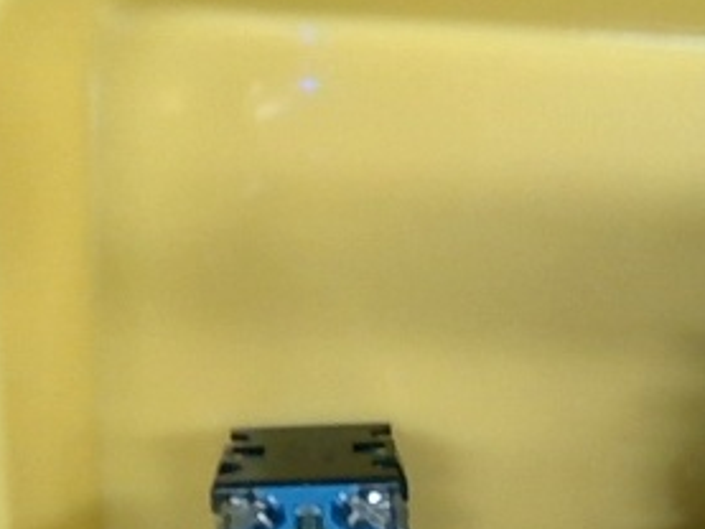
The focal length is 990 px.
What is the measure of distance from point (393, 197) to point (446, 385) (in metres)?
0.04

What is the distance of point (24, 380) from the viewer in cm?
17.2

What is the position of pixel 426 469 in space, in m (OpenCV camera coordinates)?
(0.015, 0.043, 0.202)

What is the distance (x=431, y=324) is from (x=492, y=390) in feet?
0.06

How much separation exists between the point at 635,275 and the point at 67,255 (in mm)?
108

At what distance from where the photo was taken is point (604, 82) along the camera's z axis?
0.18m

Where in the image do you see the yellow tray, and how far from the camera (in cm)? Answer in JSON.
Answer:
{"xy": [456, 130], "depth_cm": 18.6}

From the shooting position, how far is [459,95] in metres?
0.18

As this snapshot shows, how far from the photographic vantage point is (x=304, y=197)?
0.19 m

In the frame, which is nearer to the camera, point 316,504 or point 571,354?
point 316,504

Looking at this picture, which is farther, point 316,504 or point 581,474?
point 581,474

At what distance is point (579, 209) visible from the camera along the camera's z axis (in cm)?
19.0

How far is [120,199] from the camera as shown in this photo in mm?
187

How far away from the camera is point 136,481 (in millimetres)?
200

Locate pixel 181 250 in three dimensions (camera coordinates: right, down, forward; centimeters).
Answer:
(-3.2, -0.2, 19.0)

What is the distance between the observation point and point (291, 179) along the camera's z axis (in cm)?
18.8

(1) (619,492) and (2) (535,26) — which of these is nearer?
(2) (535,26)

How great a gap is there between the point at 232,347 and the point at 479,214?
55 millimetres
